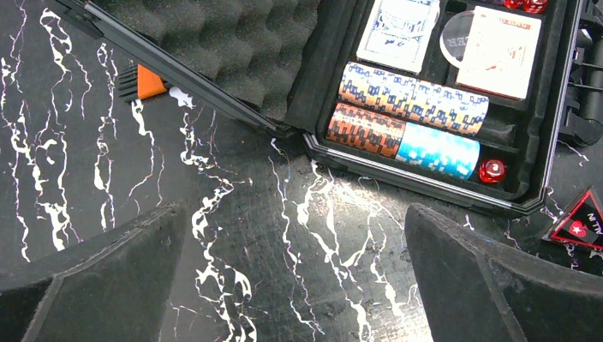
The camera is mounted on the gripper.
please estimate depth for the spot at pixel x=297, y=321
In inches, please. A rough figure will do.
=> 14 inches
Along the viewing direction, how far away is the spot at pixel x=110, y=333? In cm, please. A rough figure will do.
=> 9 centimeters
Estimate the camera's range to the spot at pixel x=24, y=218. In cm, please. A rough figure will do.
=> 39 centimeters
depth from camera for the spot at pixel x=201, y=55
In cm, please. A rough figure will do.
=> 28 centimeters
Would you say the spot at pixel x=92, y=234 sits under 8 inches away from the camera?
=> no
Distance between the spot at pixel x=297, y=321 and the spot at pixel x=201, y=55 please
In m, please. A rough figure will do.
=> 0.25 meters
